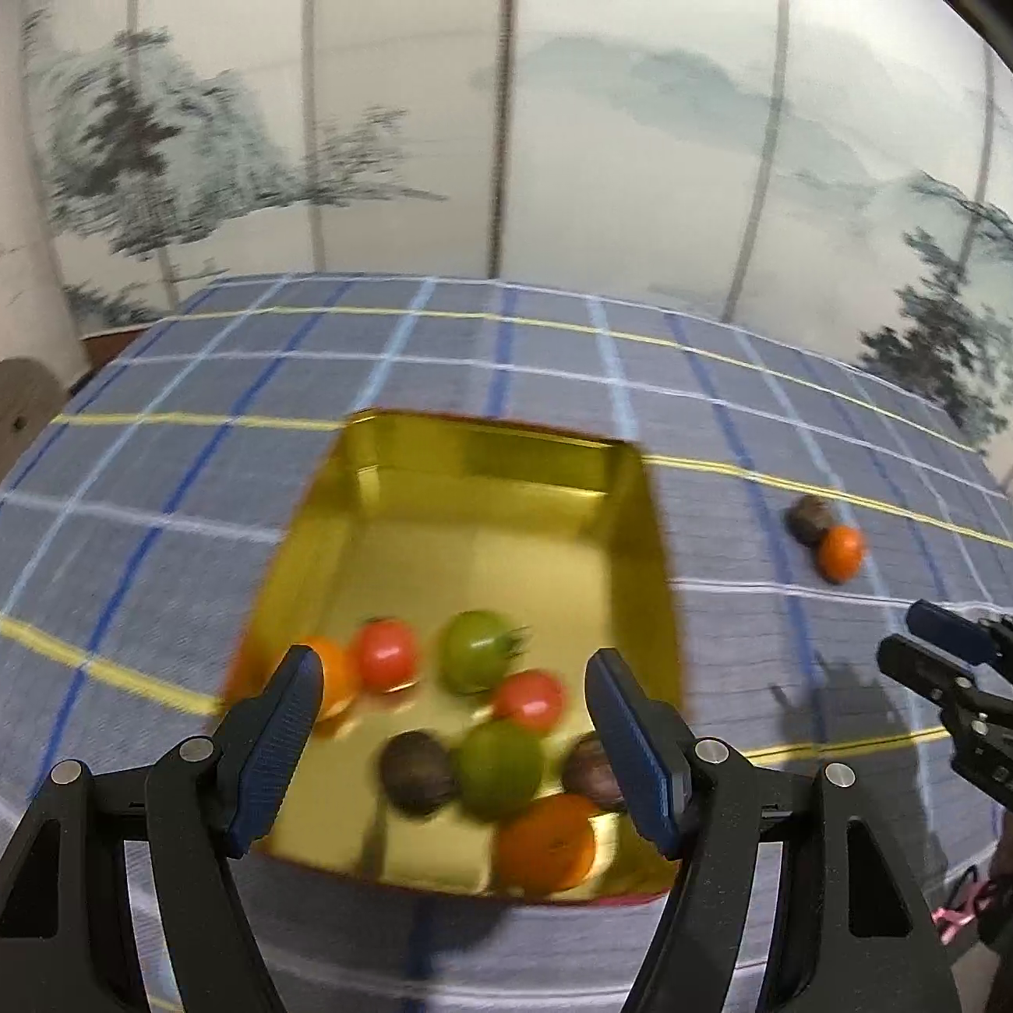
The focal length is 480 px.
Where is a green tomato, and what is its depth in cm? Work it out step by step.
Pixel: (478, 648)
Edge pixels: (449, 689), (500, 615)
Size in the image = √((500 − 449)² + (689 − 615)²) = 90 px
Actual size ≈ 3.9 cm
Depth = focal length × actual size / size in the image = 480 × 3.9 / 90 = 20.8 cm
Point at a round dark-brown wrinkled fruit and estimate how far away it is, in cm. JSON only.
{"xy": [417, 768], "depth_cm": 16.6}
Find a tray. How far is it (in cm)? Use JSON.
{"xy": [425, 518], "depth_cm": 28.1}
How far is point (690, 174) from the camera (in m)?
0.609
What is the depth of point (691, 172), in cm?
60.6
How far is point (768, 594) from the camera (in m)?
0.249
